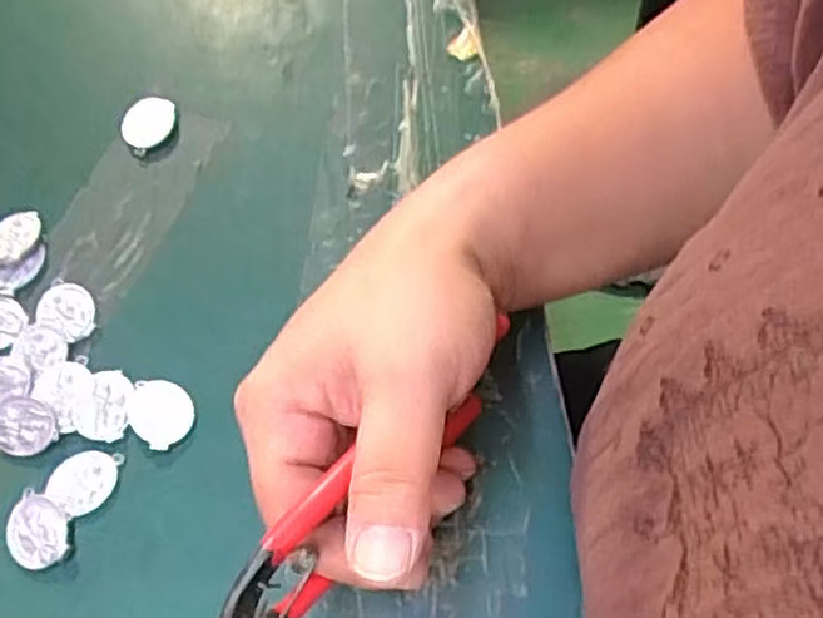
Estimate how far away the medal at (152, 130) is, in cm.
35.0
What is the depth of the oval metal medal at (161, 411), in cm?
30.0
